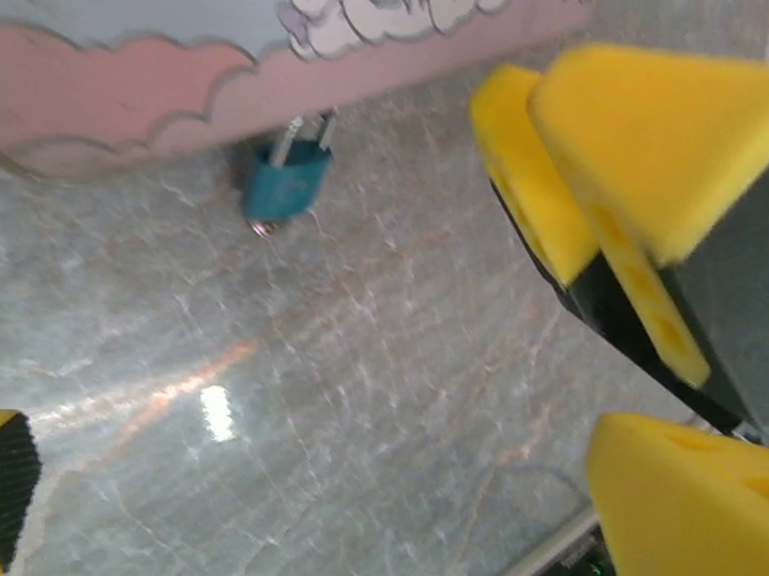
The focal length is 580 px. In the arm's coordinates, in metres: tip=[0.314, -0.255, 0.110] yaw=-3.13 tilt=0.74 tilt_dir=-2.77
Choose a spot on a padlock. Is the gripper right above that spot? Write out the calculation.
Padlock: pixel (287, 174)
Spot straight below the gripper: (94, 296)
Error right in the picture ≈ 0.054 m
Error up in the picture ≈ 0.032 m
Picture right, in the arm's axes = (cos(yaw), sin(yaw)) = (cos(-3.13), sin(-3.13)) = (-1.000, -0.012)
Picture up, in the arm's axes = (-sin(yaw), cos(yaw)) = (0.012, -1.000)
Move = error right · picture right + error up · picture up = 0.054 · (-1.000, -0.012) + 0.032 · (0.012, -1.000) = (-0.054, -0.033) m
New position = tip + move = (0.314, -0.255) + (-0.054, -0.033) = (0.260, -0.288) m
Distance to move = √((-0.054)² + (-0.033)²) = 0.063 m
Lined up (within 0.02 m)? 0.063 ≥ 0.02, so no
